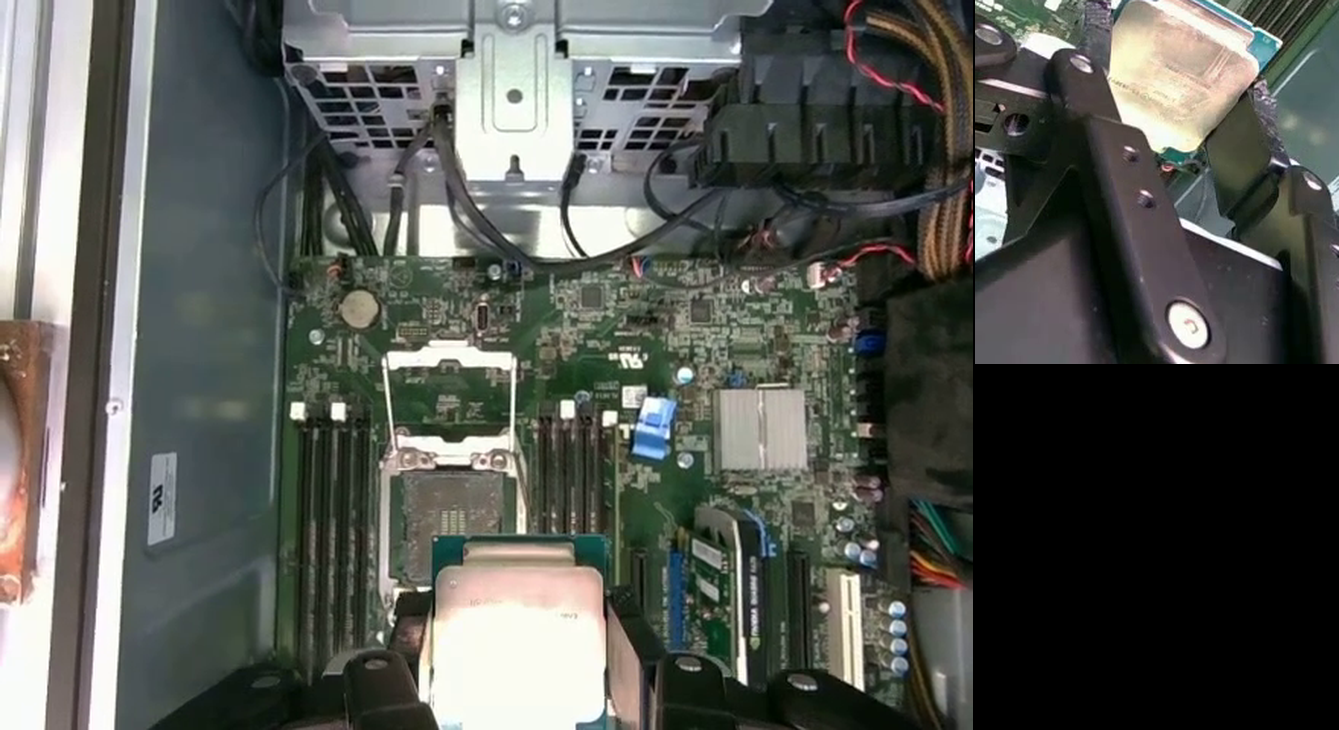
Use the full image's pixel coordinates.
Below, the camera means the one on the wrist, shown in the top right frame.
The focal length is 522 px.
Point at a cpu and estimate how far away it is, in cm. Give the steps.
Location: (1173, 55)
Edge pixels: (1111, 30), (1234, 104)
Apparent span = √((1234 − 1111)² + (104 − 30)²) = 144 px
True span ≈ 4.2 cm
Distance = focal length × true span / apparent span = 522 × 4.2 / 144 = 15.2 cm
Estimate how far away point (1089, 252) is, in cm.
7.4
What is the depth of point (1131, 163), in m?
0.086
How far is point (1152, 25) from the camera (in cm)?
14.0
